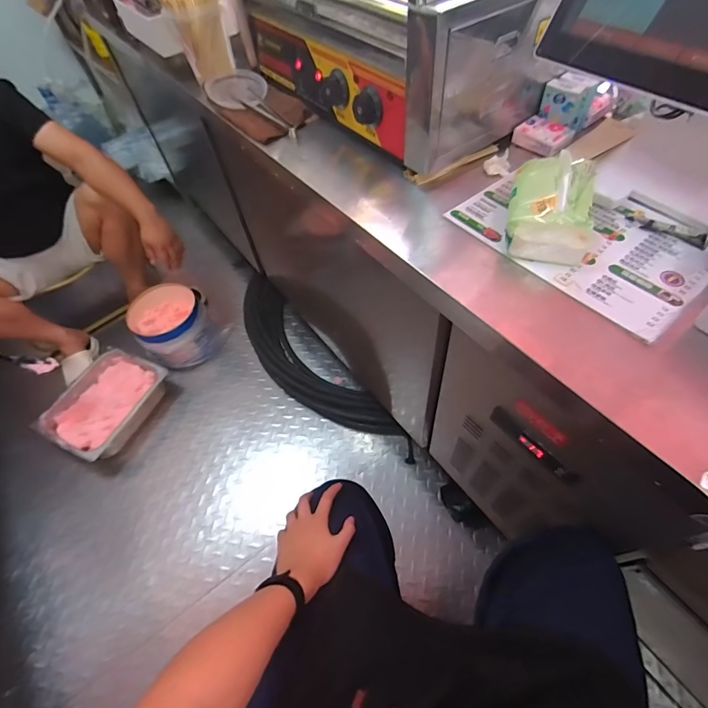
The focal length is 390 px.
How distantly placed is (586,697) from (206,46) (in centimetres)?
119.1

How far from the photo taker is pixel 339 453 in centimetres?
117.0

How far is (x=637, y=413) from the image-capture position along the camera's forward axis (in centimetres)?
36.5

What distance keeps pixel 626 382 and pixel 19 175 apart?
1.552 metres

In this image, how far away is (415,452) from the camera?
115.0 centimetres

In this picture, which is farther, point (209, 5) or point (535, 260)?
point (209, 5)

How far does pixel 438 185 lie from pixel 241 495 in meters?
0.961

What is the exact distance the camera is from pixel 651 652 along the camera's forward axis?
2.602 ft

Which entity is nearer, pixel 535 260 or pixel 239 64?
pixel 535 260

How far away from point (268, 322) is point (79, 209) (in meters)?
0.657

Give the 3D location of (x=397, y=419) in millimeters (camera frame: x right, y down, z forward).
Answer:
(136, 201, 1226)

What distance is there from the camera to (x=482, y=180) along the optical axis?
58.5 centimetres

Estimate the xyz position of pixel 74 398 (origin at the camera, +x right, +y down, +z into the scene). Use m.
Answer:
(-0.891, 0.141, 1.278)

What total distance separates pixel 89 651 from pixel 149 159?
5.955 ft

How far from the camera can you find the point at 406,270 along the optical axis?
0.516 meters

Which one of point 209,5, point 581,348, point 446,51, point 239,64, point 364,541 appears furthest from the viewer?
point 239,64

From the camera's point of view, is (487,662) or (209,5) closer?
(487,662)

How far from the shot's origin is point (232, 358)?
1379 millimetres

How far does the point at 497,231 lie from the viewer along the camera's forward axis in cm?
51.6

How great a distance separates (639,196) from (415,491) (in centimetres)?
85.2

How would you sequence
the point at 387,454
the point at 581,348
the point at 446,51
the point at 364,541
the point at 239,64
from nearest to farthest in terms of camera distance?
the point at 581,348, the point at 446,51, the point at 364,541, the point at 239,64, the point at 387,454

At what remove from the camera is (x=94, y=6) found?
1.265 meters

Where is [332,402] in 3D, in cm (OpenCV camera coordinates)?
(-6.4, 14.7, 120.5)
